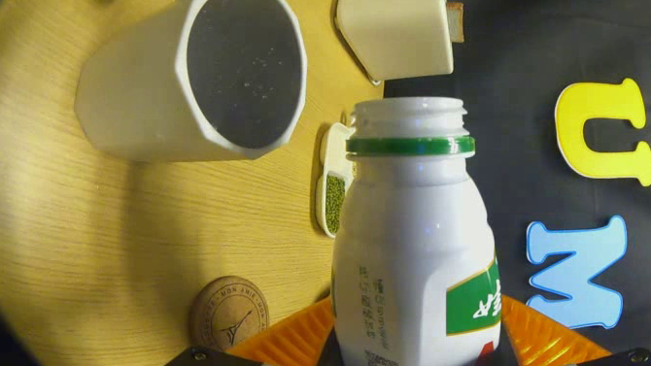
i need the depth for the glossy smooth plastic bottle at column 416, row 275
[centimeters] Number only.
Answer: 7.8
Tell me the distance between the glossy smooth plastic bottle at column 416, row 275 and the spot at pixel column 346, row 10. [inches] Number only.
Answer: 16.0
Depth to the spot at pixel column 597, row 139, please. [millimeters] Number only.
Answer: 503
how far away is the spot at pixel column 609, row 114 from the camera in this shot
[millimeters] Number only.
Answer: 489
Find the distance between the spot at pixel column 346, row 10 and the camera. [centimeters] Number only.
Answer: 36.5
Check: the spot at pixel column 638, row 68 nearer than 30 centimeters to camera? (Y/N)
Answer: N.
